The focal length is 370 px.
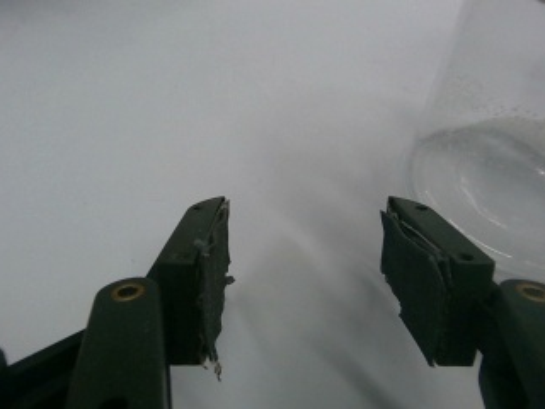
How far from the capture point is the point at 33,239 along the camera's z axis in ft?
0.43

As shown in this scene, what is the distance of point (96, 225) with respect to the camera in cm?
13.4

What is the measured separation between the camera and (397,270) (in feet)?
0.28

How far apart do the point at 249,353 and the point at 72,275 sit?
6.5cm

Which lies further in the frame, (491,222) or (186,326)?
(491,222)

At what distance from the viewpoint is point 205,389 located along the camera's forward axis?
0.10 metres

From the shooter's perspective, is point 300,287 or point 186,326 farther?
point 300,287

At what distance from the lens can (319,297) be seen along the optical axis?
0.12 metres

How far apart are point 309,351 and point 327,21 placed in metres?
0.19

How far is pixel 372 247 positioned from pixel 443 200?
0.115ft

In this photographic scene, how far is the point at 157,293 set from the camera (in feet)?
0.21

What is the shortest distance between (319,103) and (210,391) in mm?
127

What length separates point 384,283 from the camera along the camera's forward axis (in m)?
0.12

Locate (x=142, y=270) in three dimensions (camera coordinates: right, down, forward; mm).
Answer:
(-43, 22, 123)

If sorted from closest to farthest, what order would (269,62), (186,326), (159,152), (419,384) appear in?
1. (186,326)
2. (419,384)
3. (159,152)
4. (269,62)

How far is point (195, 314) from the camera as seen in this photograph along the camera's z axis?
0.227ft

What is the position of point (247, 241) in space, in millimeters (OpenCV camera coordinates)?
(-8, 13, 128)

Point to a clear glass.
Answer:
[528, 196]
